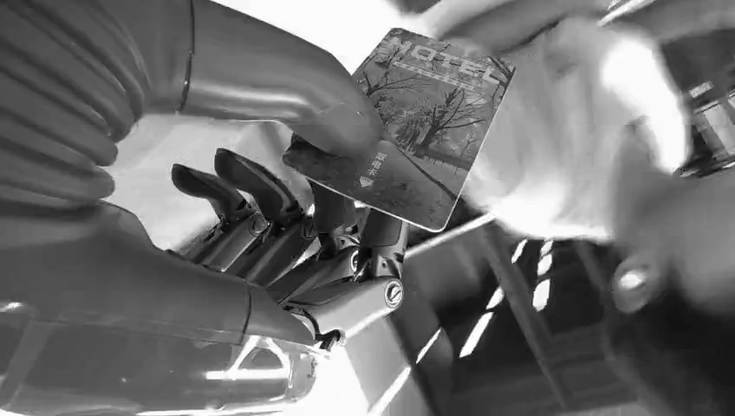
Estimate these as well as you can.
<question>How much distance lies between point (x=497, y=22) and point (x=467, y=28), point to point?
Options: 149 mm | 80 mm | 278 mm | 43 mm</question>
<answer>43 mm</answer>
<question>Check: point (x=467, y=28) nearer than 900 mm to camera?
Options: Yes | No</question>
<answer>Yes</answer>
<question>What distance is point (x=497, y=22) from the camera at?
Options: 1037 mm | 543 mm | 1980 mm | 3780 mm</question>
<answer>543 mm</answer>
